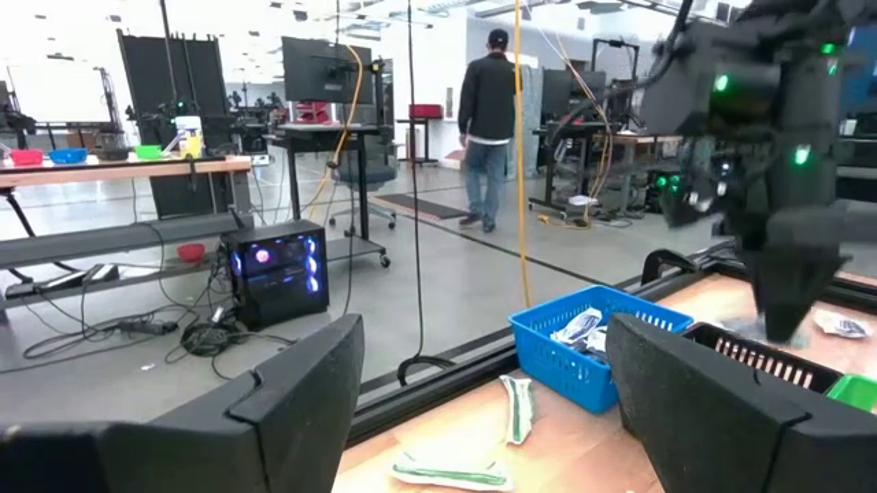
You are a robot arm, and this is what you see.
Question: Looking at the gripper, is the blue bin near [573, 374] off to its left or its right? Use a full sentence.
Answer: To line up with the blue bin near [573, 374], the gripper must shift right.

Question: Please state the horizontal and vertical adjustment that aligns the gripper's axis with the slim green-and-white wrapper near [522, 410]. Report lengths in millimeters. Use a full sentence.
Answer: The alignment correction needed for the slim green-and-white wrapper near [522, 410] in the end effector's frame is 56 millimeters right and 196 millimeters down.

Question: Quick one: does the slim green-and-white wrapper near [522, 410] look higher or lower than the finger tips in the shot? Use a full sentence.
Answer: In the shot, the slim green-and-white wrapper near [522, 410] appears lower than the finger tips.

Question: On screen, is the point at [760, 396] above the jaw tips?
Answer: No.

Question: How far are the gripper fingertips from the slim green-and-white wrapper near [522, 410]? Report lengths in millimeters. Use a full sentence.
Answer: The gap between the jaw tips and the slim green-and-white wrapper near [522, 410] is about 289 millimeters.

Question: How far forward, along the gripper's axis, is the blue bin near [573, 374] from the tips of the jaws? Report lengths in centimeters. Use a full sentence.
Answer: Counting only the direction the gripper points, the blue bin near [573, 374] is ahead of the jaw tips by 21.8 centimeters.

